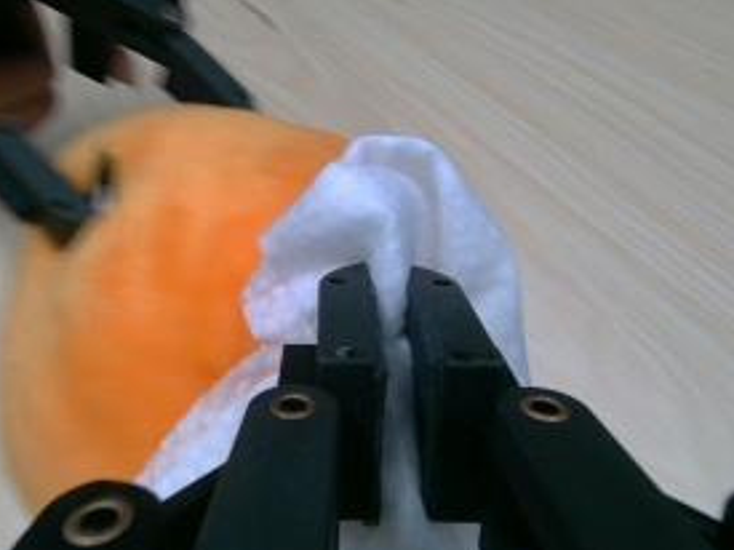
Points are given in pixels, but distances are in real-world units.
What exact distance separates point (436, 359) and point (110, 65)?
182 mm

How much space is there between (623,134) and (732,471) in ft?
0.53

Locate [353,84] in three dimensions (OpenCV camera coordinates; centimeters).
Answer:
(-0.8, -10.4, 31.5)

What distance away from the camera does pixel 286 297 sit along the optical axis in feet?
0.35

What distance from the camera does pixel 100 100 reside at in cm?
31.5

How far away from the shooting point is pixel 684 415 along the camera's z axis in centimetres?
19.4

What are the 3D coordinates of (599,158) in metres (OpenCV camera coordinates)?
(0.105, -0.053, 0.272)

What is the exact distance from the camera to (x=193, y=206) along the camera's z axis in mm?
117

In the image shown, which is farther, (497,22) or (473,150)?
(497,22)

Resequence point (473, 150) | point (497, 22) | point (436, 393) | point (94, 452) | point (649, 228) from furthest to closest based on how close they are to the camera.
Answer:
point (497, 22) > point (473, 150) > point (649, 228) > point (94, 452) > point (436, 393)

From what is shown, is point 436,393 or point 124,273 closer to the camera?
point 436,393

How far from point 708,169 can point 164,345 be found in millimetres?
256

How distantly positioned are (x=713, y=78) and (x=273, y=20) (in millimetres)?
250

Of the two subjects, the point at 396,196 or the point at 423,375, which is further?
the point at 396,196

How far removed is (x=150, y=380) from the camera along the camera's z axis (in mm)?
99

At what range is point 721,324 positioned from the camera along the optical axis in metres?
0.21

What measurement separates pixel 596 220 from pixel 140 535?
0.765 feet

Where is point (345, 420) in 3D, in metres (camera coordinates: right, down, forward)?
(-0.003, 0.019, 0.074)

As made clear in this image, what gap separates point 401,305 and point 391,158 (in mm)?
40

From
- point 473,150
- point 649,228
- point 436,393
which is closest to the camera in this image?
point 436,393

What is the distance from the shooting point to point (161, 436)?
0.319 ft

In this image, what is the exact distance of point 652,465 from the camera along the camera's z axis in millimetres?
184

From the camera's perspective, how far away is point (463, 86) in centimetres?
31.1
